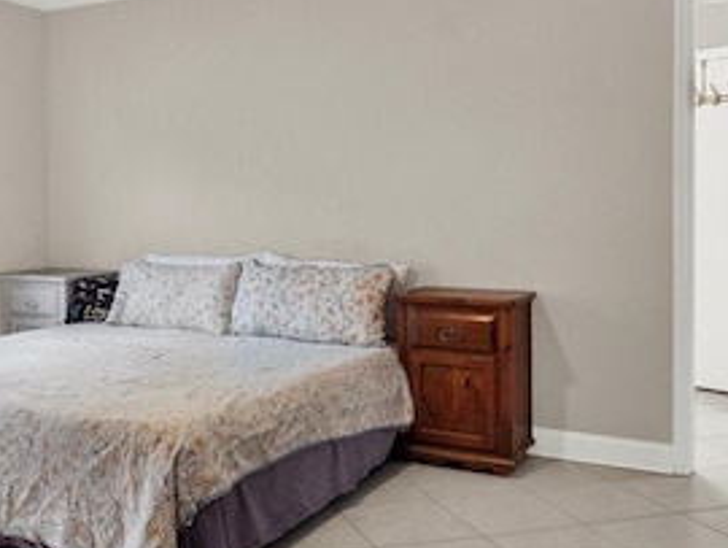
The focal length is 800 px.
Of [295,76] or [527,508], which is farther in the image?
[295,76]

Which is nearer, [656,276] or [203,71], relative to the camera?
[656,276]

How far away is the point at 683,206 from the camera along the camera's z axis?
377 cm

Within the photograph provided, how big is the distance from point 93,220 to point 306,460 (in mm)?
2736

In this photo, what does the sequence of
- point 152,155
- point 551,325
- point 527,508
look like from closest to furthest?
point 527,508
point 551,325
point 152,155

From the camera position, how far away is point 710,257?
5.50 m

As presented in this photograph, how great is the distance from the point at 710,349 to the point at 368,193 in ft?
8.68

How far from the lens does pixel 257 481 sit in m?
2.79

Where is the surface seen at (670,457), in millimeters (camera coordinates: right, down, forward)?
(1341, 806, 3886)

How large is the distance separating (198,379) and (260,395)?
32 centimetres

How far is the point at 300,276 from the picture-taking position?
4097 millimetres

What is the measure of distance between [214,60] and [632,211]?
8.08 feet

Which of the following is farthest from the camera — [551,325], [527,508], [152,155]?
[152,155]

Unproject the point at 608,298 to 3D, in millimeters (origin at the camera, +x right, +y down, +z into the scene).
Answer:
(1107, 96, 3932)

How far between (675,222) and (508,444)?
1.24m

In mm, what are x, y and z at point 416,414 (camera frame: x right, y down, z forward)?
(222, 651, 3908)

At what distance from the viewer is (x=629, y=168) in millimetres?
3845

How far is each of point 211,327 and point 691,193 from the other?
2366mm

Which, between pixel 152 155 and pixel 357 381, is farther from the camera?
pixel 152 155

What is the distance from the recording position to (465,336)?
148 inches

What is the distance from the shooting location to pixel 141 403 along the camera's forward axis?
268cm

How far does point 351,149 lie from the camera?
436 centimetres

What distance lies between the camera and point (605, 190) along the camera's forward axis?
3.90 metres
